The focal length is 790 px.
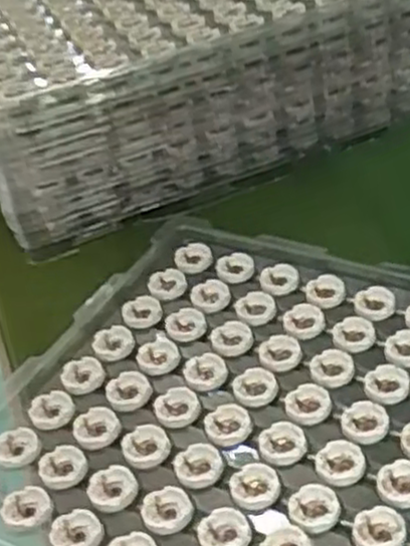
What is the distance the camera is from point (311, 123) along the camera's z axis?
584 millimetres

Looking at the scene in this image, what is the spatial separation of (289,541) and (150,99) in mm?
306

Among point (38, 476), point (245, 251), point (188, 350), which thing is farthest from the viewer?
point (245, 251)

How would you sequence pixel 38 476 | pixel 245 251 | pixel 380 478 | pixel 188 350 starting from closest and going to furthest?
pixel 380 478
pixel 38 476
pixel 188 350
pixel 245 251

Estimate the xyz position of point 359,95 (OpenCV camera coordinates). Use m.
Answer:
(0.113, -0.127, 0.585)

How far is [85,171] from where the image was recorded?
1.762ft

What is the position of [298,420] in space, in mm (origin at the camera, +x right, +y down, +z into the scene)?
(47, 74, 391)

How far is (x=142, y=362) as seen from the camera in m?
0.44

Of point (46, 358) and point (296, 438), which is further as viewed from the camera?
point (46, 358)

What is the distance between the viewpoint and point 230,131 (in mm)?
561

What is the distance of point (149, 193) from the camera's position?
0.56 metres

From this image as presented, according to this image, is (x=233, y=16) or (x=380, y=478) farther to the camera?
(x=233, y=16)

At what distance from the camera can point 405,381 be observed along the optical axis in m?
0.39

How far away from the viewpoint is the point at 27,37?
0.58 metres

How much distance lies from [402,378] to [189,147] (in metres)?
0.24

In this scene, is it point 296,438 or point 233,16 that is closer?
point 296,438

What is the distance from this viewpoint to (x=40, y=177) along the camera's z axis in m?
0.53

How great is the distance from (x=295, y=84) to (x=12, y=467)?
1.050 ft

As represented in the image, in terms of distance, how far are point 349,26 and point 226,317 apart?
0.23 meters

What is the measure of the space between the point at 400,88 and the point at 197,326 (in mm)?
261

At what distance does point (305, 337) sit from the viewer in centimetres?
43.9

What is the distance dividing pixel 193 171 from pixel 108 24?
0.398ft

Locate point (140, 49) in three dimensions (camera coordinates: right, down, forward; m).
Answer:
(-0.039, -0.142, 0.542)
